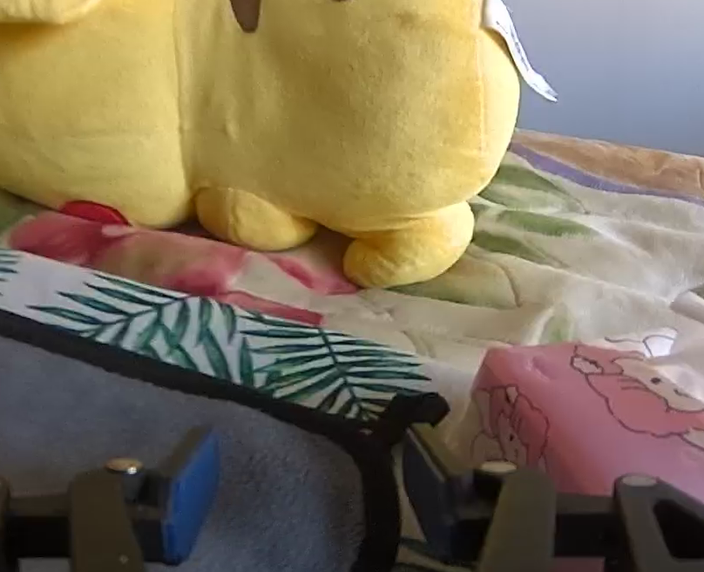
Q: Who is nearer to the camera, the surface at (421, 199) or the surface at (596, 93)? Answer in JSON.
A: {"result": "surface at (421, 199)"}
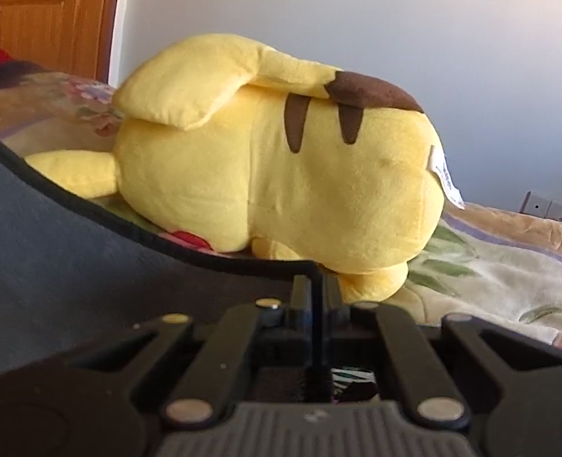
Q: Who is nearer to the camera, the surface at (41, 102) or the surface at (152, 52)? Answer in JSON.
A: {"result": "surface at (41, 102)"}
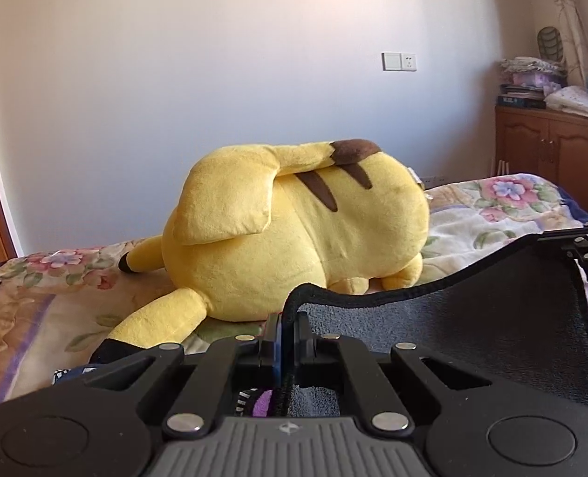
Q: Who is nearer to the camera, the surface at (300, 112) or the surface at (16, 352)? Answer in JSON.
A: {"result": "surface at (16, 352)"}
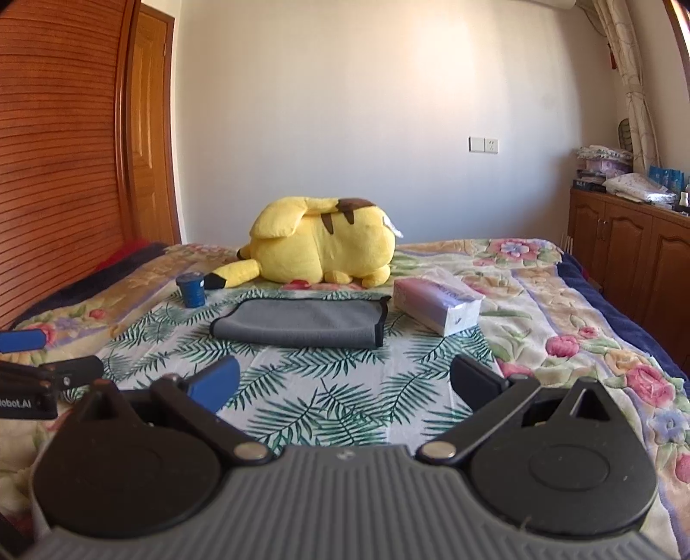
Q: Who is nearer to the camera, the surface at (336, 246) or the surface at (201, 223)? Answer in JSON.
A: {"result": "surface at (336, 246)"}
